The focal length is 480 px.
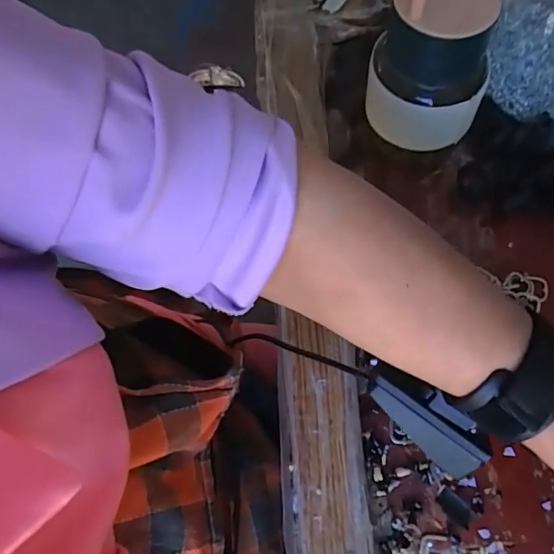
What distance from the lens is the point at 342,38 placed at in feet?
1.329

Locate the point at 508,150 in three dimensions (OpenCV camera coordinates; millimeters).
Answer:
(165, -90, 332)

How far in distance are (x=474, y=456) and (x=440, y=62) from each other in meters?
0.227

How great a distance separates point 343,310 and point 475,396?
0.220 feet

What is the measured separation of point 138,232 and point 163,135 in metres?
0.030

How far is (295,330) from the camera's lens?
305 mm

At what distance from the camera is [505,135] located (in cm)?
33.2

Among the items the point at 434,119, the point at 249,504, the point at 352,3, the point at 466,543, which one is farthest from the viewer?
the point at 352,3

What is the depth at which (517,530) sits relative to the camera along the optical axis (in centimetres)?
26.9

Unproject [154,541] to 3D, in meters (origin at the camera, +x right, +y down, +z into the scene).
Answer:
(-0.061, 0.134, 0.242)

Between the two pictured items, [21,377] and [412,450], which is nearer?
[21,377]

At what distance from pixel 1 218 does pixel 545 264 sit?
1.067ft

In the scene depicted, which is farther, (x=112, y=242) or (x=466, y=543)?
(x=466, y=543)

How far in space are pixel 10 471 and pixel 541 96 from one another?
37.8cm

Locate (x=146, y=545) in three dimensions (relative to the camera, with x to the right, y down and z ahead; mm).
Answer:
(-63, 132, 235)

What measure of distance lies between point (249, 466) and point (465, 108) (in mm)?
298

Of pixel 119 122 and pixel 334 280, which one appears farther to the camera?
pixel 334 280

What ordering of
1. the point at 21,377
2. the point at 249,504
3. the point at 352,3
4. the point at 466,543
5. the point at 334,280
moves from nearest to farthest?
1. the point at 21,377
2. the point at 334,280
3. the point at 466,543
4. the point at 249,504
5. the point at 352,3

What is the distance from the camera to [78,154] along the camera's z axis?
0.139 meters

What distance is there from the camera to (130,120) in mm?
145

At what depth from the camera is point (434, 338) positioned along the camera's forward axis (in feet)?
0.605

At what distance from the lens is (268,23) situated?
407 mm

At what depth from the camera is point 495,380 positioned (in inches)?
7.37
